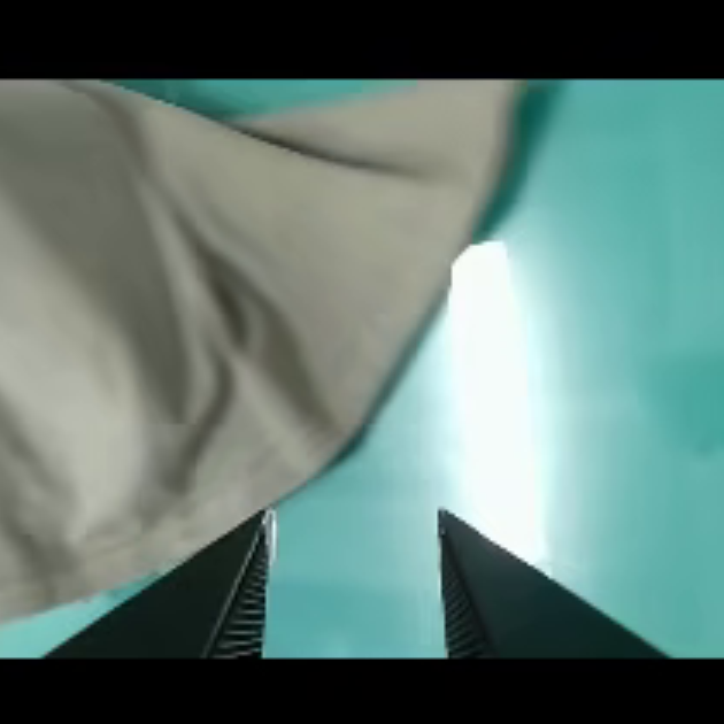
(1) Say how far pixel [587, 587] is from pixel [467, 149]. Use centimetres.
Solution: 17.3 centimetres
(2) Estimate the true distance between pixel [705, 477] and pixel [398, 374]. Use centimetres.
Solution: 12.1 centimetres
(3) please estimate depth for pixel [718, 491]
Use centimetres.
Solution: 28.0 centimetres
